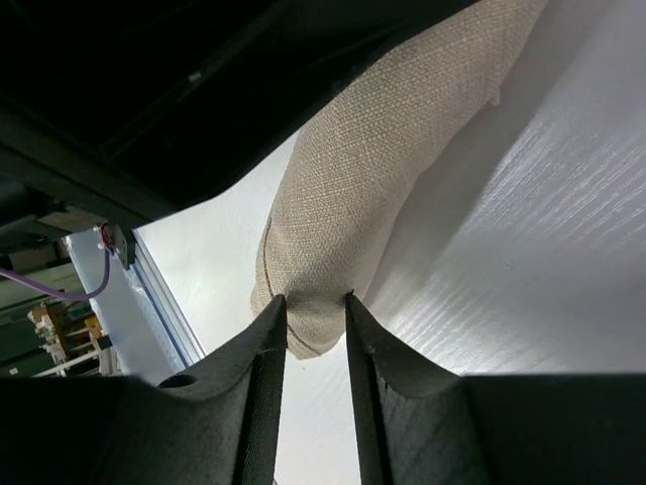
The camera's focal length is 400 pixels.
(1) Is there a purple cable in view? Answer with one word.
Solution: Yes
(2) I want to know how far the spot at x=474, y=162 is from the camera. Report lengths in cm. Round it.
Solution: I'd estimate 12 cm.
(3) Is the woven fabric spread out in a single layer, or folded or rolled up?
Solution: Folded or rolled up
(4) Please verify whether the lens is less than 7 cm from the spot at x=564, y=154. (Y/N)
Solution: N.
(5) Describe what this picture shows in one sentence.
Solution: A black gripper is positioned over a bundled piece of beige woven fabric on a shiny pale surface, with a purple cable and some clutter off to the left.
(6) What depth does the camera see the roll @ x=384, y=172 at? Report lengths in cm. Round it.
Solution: Roughly 12 cm from the viewpoint.
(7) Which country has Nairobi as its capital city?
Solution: Kenya
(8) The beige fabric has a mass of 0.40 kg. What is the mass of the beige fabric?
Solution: 0.40 kg
